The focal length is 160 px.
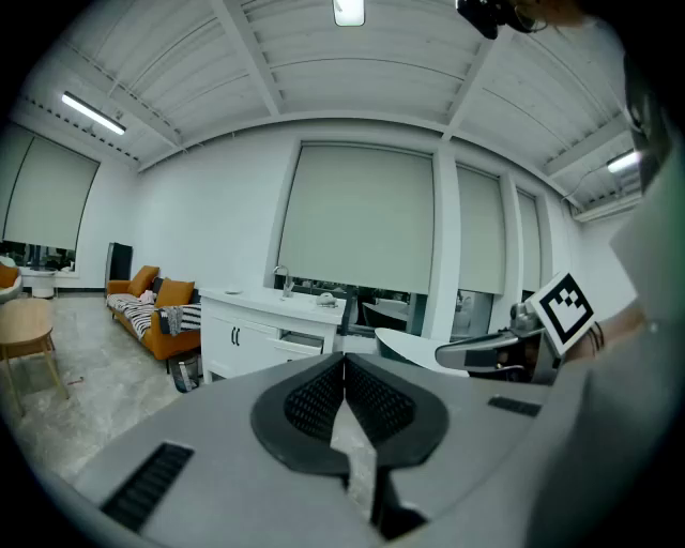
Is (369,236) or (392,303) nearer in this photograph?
(369,236)

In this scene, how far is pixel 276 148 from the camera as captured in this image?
150.7 cm

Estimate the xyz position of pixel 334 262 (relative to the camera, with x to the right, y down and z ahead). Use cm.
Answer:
(-7.7, -10.9, 156.5)

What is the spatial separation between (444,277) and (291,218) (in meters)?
1.617

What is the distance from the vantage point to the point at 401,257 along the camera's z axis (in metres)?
1.526

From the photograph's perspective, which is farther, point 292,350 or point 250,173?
point 250,173

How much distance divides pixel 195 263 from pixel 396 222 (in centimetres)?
228.9

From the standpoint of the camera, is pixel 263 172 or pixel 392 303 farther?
pixel 392 303

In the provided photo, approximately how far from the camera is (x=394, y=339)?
1.190 meters

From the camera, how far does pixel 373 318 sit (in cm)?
192.5

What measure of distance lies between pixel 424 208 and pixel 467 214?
0.526 meters

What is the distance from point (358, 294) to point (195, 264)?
1918 mm

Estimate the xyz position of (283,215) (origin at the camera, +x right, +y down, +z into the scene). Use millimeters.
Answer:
(-626, -618, 1599)

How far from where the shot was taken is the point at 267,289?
139.9 centimetres

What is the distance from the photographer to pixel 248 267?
143.3 centimetres

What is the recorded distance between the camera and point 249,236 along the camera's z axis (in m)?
1.453

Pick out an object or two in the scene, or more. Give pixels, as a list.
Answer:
- drawer [301,344]

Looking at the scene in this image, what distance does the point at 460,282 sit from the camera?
4.794ft
